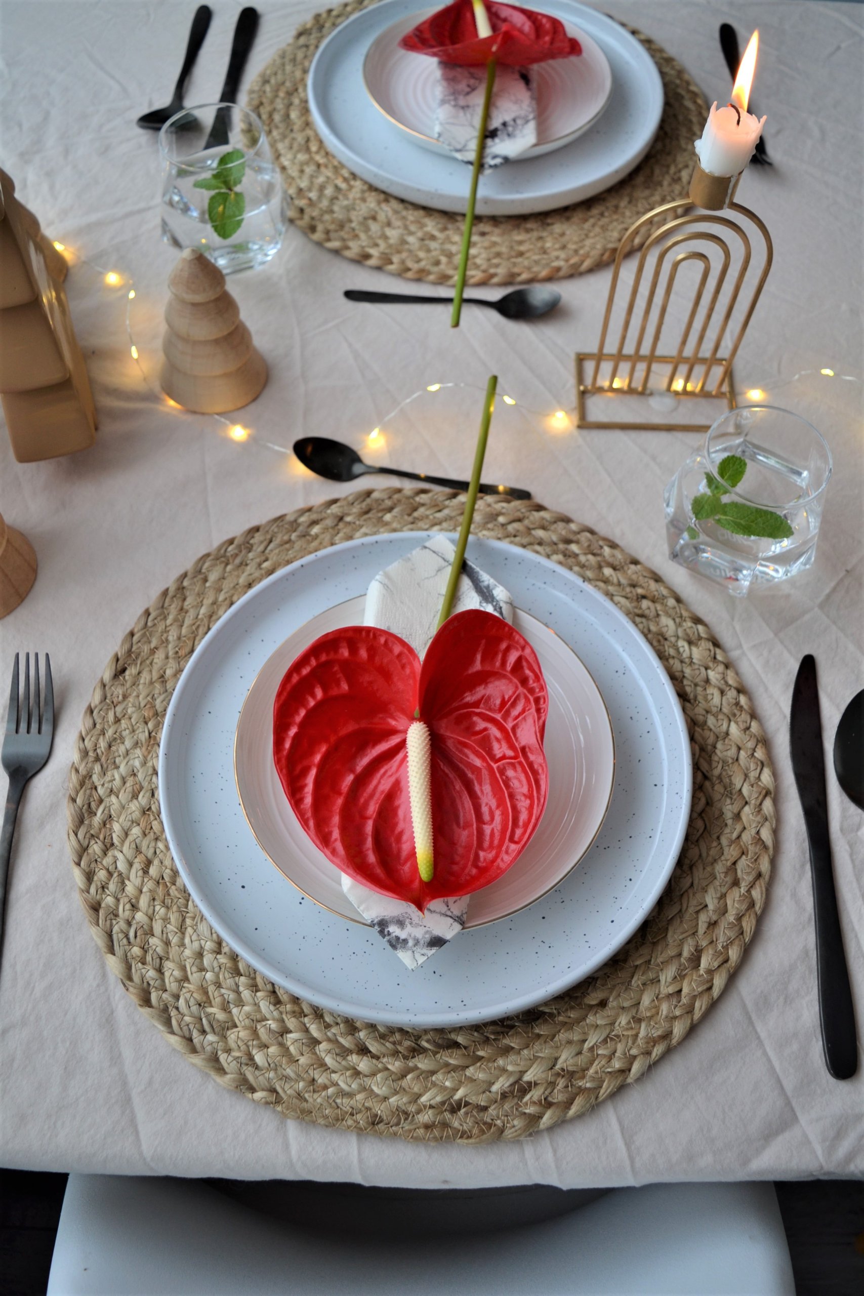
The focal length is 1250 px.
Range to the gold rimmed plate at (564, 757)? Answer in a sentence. From where the picture was taken, the gold rimmed plate at (564, 757) is about 25.3 inches away.
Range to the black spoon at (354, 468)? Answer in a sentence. From where the picture was taken, the black spoon at (354, 468) is about 30.7 inches away.
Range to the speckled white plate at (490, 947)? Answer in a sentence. From where the picture was taken, the speckled white plate at (490, 947) is about 24.0 inches away.
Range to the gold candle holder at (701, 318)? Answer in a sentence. From where the picture was taken, the gold candle holder at (701, 318) is about 33.5 inches away.
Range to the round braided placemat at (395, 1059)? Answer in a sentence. From where the picture was taken, the round braided placemat at (395, 1059) is about 23.8 inches away.
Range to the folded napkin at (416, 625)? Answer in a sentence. From where the picture was taken, the folded napkin at (416, 625) is about 26.3 inches away.
